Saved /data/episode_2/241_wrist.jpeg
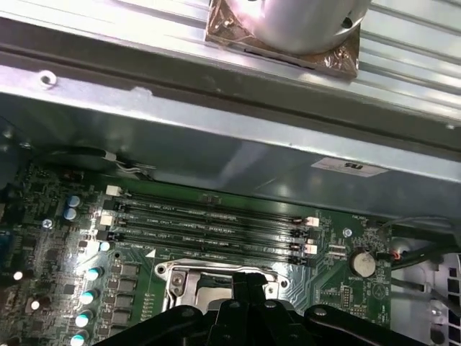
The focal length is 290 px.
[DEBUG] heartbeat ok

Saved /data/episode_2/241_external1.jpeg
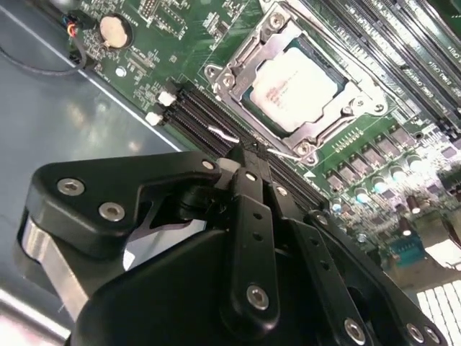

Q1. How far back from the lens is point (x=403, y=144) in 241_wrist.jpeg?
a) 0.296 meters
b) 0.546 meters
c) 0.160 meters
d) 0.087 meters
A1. d)

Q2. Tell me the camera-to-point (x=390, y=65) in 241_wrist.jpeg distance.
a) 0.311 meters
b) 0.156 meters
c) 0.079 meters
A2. a)

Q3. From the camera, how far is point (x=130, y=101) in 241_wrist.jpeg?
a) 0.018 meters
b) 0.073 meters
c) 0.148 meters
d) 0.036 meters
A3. b)

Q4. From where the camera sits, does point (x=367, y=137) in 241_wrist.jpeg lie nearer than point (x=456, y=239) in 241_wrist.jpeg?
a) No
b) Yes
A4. b)

